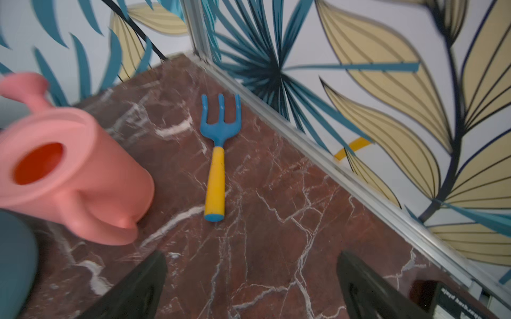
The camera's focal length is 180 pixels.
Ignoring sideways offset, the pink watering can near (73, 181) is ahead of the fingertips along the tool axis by 6.3 cm.
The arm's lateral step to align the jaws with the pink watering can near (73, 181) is 15.1 cm to the left.
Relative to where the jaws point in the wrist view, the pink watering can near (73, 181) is 0.4 cm up.
